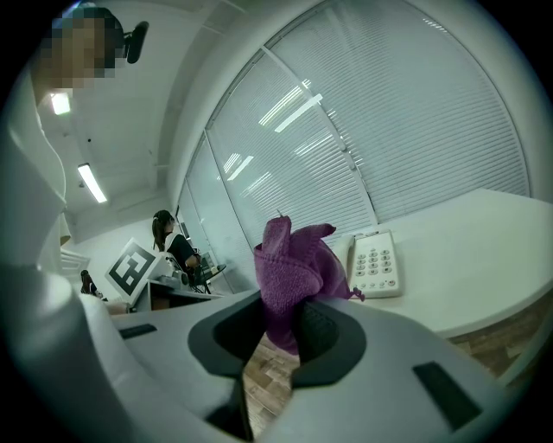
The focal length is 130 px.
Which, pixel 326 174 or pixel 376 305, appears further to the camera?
pixel 326 174

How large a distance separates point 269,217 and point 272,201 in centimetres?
14.8

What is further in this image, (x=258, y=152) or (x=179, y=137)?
(x=179, y=137)

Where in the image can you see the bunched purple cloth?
(289, 268)

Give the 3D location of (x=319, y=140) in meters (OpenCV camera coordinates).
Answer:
(0.251, -0.483, 0.681)

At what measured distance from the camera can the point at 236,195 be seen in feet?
4.263

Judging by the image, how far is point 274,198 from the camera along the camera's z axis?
1006 millimetres

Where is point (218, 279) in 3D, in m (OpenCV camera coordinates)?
(-1.215, 1.196, 2.450)

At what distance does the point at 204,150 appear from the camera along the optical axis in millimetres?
1529

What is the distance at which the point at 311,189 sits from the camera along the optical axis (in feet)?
2.631

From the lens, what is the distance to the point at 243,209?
1.283 metres

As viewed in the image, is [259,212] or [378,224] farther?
[259,212]

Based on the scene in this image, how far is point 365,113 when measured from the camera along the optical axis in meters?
0.483

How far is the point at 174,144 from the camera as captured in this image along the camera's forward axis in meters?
2.315

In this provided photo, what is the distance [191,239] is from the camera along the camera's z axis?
116.37 inches

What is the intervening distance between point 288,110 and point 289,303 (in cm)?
104.7

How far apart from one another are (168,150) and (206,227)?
2.599 m

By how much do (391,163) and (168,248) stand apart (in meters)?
1.697
